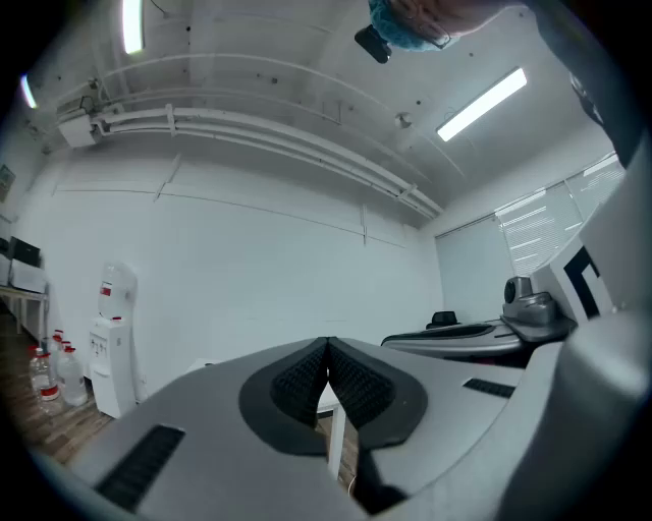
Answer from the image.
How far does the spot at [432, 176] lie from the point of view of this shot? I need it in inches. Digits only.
91.1
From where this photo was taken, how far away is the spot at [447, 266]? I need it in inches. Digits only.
78.4
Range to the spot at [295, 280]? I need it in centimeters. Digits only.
145.6
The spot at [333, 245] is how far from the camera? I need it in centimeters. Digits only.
172.5
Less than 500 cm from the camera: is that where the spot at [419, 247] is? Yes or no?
yes
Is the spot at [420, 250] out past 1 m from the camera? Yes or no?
yes
